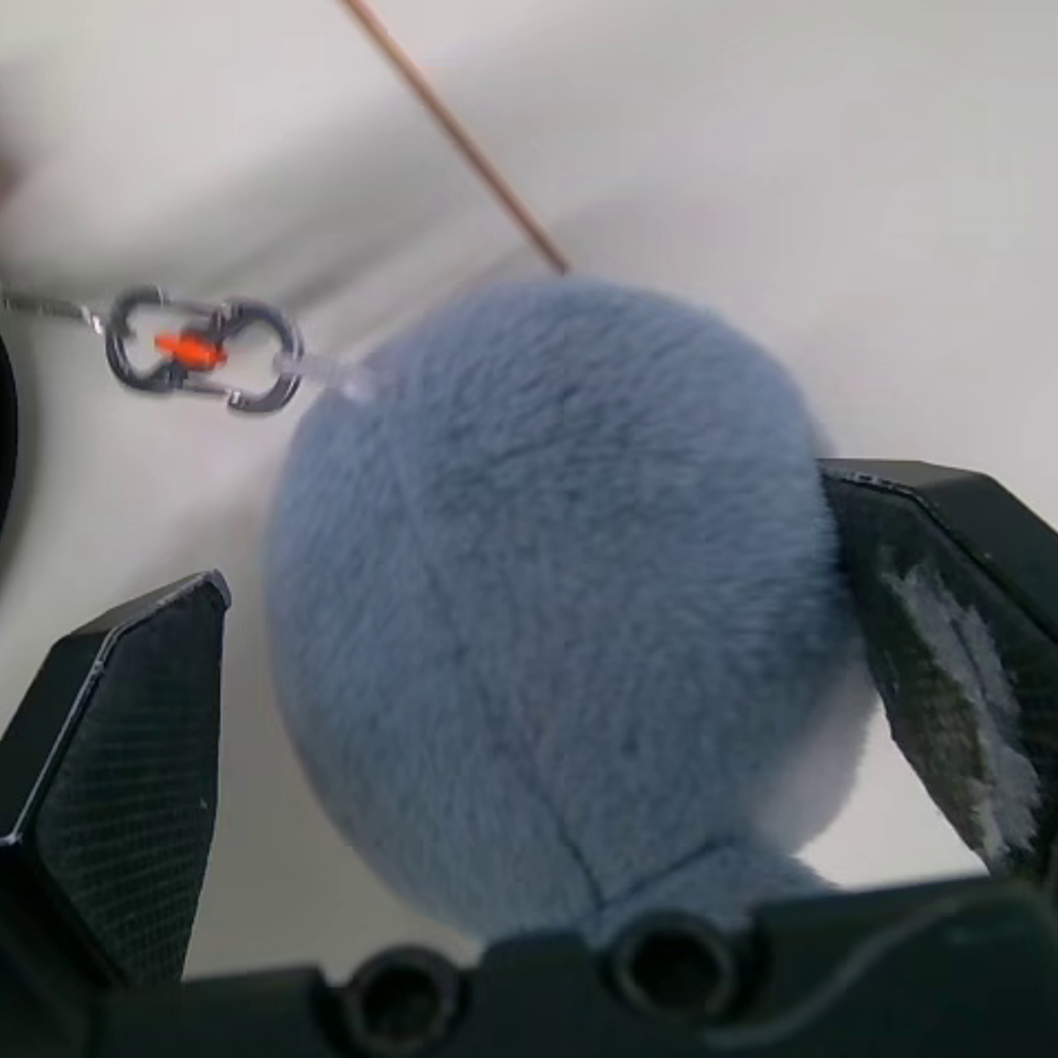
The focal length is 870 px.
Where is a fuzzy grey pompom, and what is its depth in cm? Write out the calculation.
Position in the image: (567, 598)
Endpoints: (271, 653), (836, 571)
Span in the image = √((836 − 271)² + (653 − 571)²) = 571 px
Real span ≈ 5.9 cm
Distance = focal length × real span / span in the image = 870 × 5.9 / 571 = 9.0 cm
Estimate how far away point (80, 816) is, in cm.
6.6
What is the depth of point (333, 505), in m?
0.093
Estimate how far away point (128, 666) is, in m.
0.077
